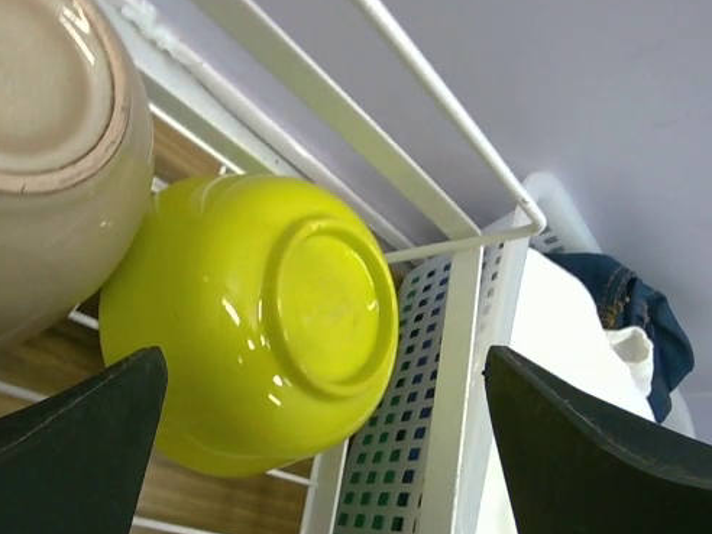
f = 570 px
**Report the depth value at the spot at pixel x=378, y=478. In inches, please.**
The depth is 10.5 in.

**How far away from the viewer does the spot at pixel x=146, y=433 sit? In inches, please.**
It's 5.3 in away.

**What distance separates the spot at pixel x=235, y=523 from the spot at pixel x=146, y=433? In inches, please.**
I get 5.4 in.

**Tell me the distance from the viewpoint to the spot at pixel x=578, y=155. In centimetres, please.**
It's about 30.0 cm away.

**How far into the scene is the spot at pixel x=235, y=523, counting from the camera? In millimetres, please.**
That's 250 mm.

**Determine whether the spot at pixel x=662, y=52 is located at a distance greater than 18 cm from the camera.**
Yes

